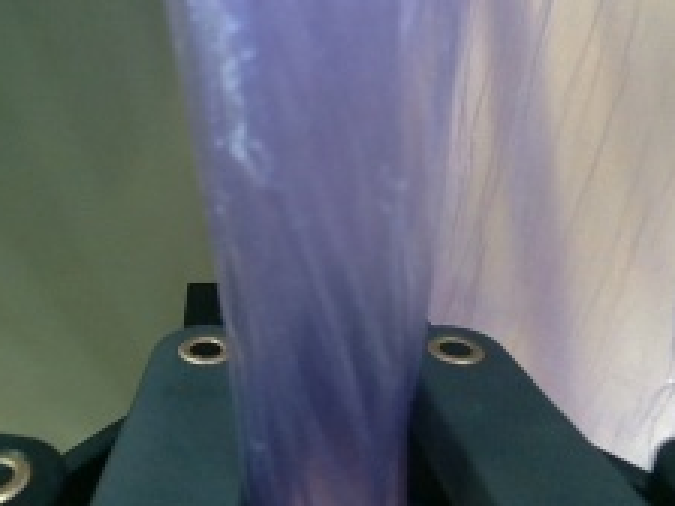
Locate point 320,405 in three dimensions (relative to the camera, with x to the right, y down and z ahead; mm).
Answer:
(-2, 18, 77)

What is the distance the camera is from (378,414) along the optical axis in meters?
0.078

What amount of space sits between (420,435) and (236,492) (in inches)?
1.00

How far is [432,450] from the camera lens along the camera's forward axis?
71 millimetres

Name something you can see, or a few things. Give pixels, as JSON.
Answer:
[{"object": "bag", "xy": [323, 332]}]

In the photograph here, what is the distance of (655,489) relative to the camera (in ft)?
0.211

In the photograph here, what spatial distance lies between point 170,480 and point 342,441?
2.5 centimetres

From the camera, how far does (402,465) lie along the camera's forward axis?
0.079 meters

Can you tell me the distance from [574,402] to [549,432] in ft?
0.609

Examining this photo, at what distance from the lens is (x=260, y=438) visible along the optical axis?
0.232ft

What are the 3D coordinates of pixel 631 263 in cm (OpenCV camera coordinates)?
(10.0, 0.3, 24.4)

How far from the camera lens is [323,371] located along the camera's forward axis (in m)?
0.079

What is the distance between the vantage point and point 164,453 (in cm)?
6.0

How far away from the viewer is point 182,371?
0.240 ft
